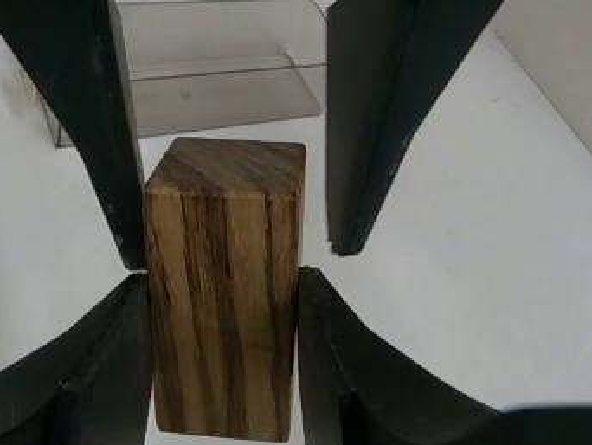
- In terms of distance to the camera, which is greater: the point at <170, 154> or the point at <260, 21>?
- the point at <260, 21>
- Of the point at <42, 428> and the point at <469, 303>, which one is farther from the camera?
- the point at <469, 303>
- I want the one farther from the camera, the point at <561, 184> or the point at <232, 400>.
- the point at <561, 184>
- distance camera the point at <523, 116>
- 66.0 cm
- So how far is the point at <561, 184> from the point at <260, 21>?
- 30.0 cm
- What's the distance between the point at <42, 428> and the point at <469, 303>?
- 45.4 cm
